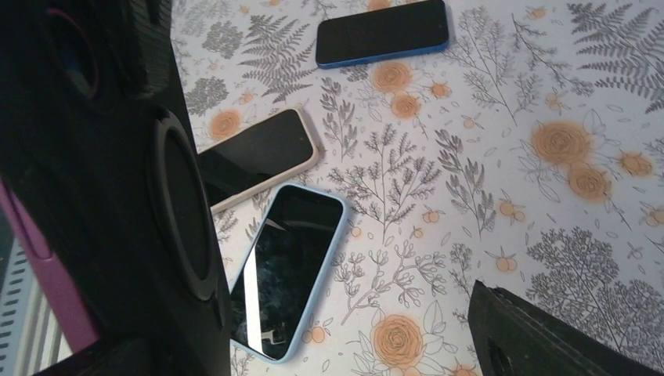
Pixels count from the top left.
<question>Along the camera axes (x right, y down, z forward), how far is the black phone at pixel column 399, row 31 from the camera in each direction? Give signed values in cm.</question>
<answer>(7.3, -17.6, 36.9)</answer>
